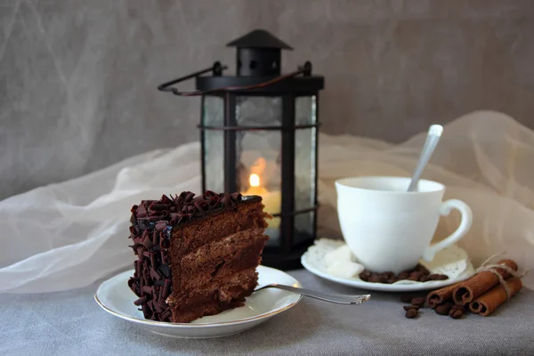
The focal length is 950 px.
the slice of chocolate cake width:
101 mm.
the cinnamon stick near (x=480, y=284) width:
16 mm.
the white coffee cup width:
80 mm.
the black metal lantern near (x=263, y=140) width:
106 mm.
